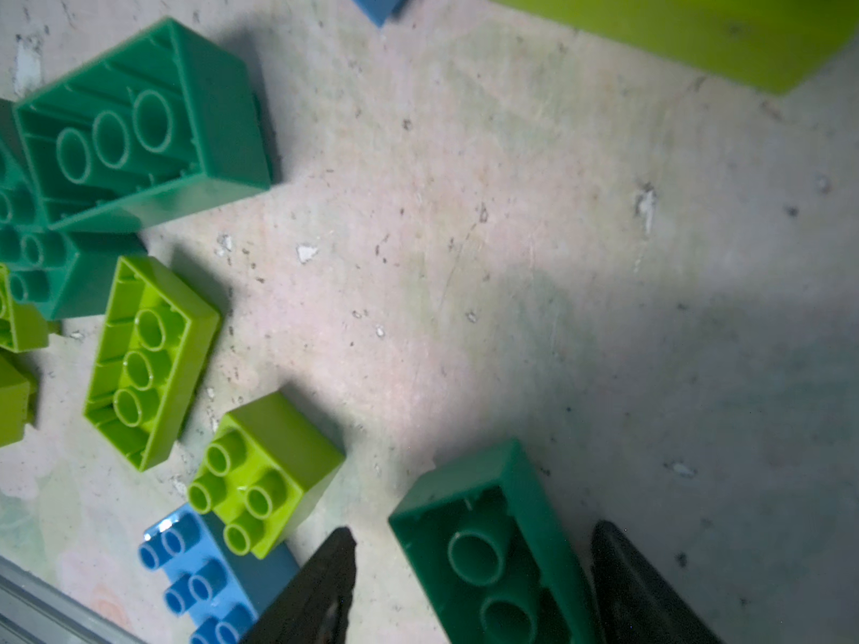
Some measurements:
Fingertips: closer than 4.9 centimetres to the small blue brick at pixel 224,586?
No
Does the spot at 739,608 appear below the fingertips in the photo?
Yes
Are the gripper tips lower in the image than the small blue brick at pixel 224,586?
No
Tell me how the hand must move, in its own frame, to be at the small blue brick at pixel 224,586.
Left 7.8 centimetres; down 3.3 centimetres; forward 1.0 centimetres
